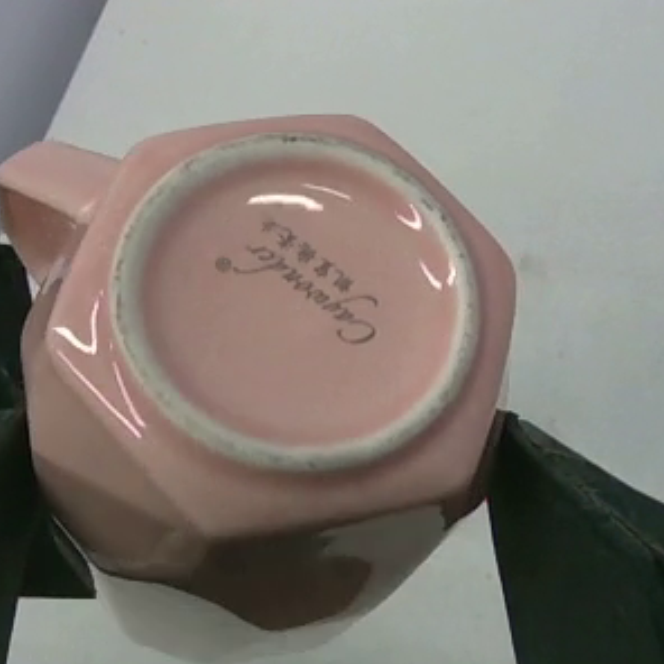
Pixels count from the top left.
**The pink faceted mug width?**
6.2cm

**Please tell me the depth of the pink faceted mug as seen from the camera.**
10.7cm

